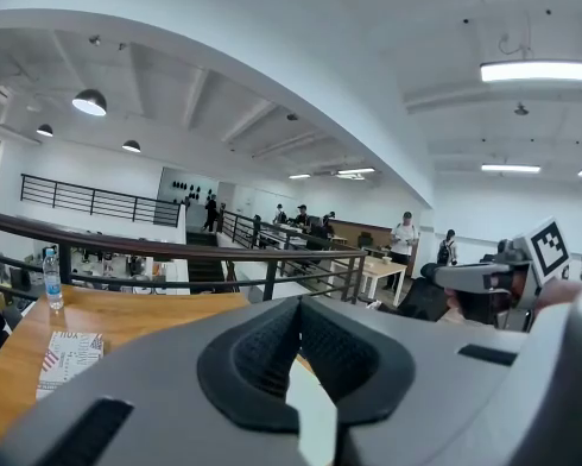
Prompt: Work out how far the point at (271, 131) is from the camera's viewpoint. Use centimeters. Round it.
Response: Somewhere near 459 cm.

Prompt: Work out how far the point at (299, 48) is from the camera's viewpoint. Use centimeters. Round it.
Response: Somewhere near 101 cm.

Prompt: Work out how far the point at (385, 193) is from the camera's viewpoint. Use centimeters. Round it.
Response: Somewhere near 536 cm.

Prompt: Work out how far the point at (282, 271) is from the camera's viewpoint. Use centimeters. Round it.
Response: Somewhere near 339 cm.

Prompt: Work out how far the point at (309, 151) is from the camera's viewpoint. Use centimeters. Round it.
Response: Somewhere near 535 cm.

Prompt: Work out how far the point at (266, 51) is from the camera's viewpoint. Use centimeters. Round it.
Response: Somewhere near 87 cm.

